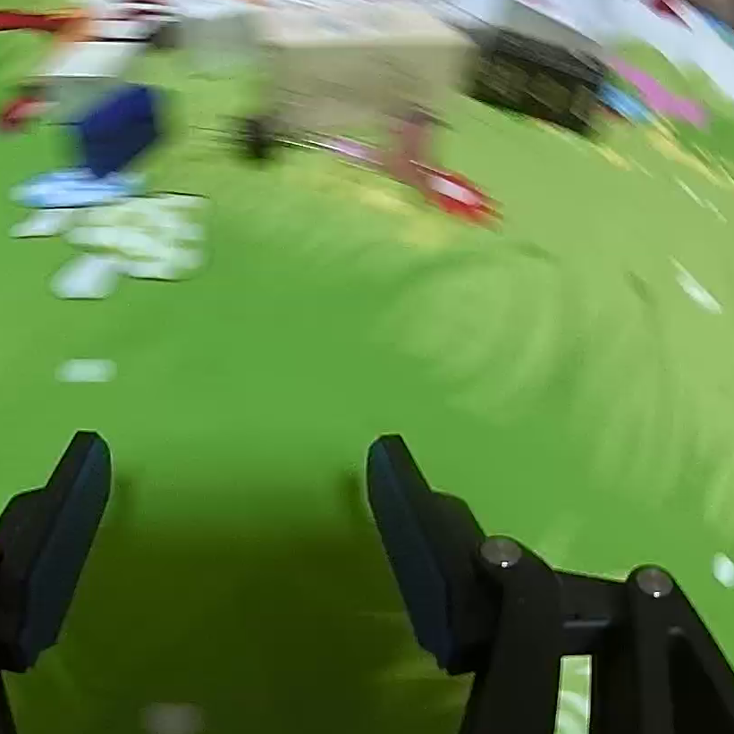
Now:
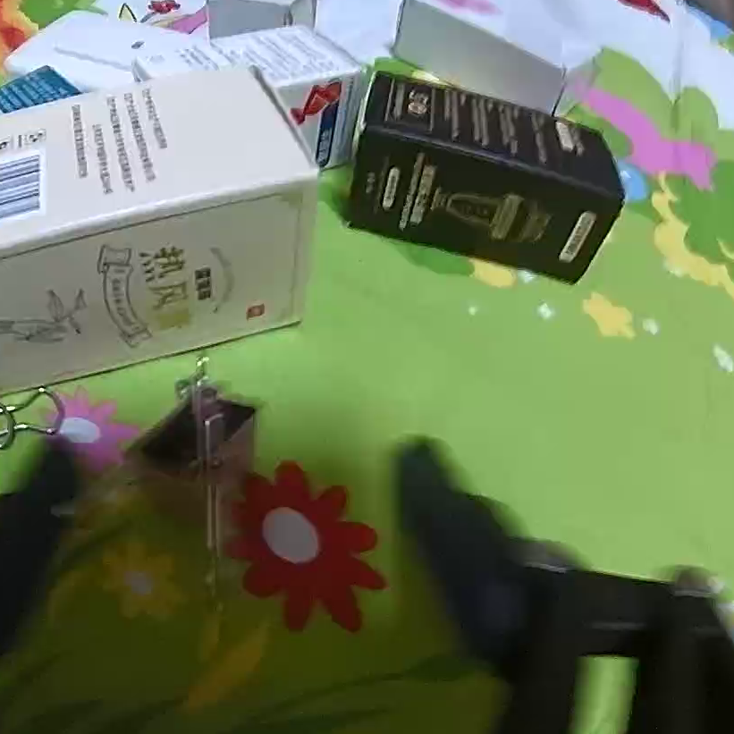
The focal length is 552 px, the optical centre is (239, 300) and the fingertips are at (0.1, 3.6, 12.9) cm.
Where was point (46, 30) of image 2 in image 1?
out of view
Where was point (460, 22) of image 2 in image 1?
[534, 10]
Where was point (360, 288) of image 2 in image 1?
[481, 122]
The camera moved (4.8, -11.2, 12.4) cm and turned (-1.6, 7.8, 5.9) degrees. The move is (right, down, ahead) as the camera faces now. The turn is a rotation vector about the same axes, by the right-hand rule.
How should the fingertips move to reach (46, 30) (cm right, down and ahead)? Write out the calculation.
Same point in image 1: out of view, so can't triangulate
Estimated depth ≈ 22.1 cm
Right of the camera ≈ -8.9 cm
Down from the camera ≈ -12.4 cm
From the fingertips = (right, down, depth) - fingertips = (-8.9, -12.4, 22.1) - (0.1, 3.6, 12.9) = (-9.0, -16.0, 9.2) cm
Would closing now pinch that exact spot? no
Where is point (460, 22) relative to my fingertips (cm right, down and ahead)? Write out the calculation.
Same point in image 1: (534, 10)
Lens distortion: too large to triangulate
Estimated depth ≈ 21.3 cm
Right of the camera ≈ 10.1 cm
Down from the camera ≈ -12.6 cm
From the fingertips = (right, down, depth) - fingertips = (10.1, -12.6, 21.3) - (0.1, 3.6, 12.9) = (10.0, -16.2, 8.4) cm
Would closing now pinch that exact spot? no
